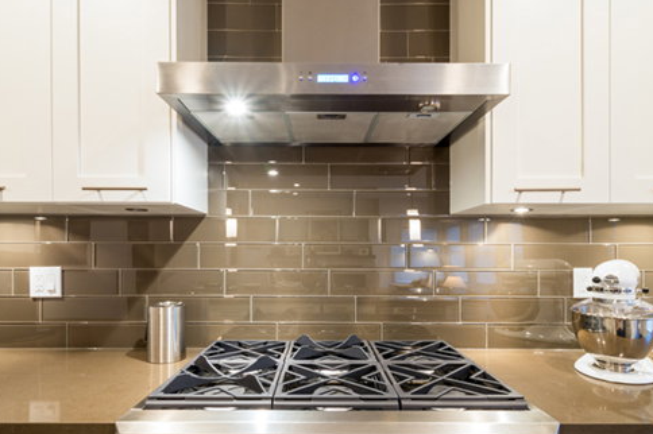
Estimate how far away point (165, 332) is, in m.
1.39
